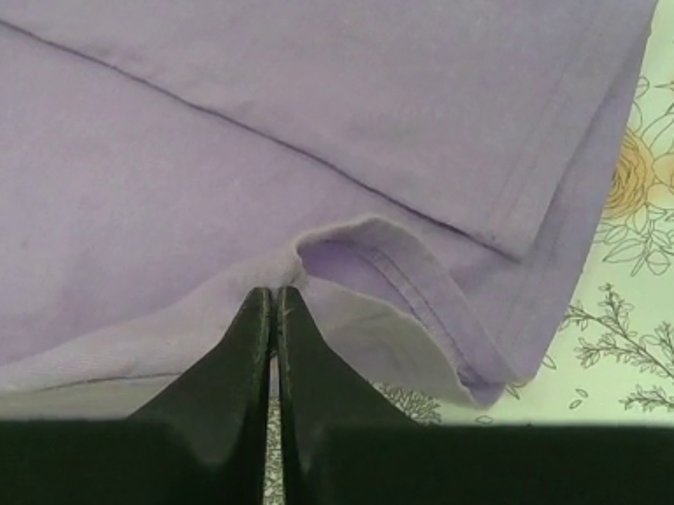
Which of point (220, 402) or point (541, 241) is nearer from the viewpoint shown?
point (220, 402)

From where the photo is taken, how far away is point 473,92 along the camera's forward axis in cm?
29.5

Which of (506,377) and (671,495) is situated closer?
(671,495)

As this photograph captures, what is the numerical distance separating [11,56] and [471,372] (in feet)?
0.808

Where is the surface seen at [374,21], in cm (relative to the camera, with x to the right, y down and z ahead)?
(1.6, -10.1, 29.8)

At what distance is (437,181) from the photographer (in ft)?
0.948

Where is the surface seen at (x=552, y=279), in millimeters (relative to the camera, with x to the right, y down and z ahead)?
(87, 11, 289)

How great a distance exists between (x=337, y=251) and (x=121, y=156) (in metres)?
0.105

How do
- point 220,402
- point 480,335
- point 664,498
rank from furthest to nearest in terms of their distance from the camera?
point 480,335
point 220,402
point 664,498

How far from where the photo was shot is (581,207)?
0.289 meters

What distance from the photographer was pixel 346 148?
0.290 m

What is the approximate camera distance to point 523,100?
29.2 centimetres

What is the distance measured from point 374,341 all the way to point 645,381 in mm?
140

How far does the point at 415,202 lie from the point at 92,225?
0.460ft

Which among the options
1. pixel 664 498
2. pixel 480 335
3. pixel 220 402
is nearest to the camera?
pixel 664 498

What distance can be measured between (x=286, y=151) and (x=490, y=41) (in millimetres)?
99

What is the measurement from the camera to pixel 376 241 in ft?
0.931

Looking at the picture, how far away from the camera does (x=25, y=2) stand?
0.299 metres

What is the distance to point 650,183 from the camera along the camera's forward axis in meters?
0.293

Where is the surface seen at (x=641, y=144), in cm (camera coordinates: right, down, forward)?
(12.6, -4.5, 29.4)

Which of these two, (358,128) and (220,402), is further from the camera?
(358,128)

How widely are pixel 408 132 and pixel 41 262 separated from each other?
0.169 meters

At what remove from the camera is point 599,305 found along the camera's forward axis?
0.290m
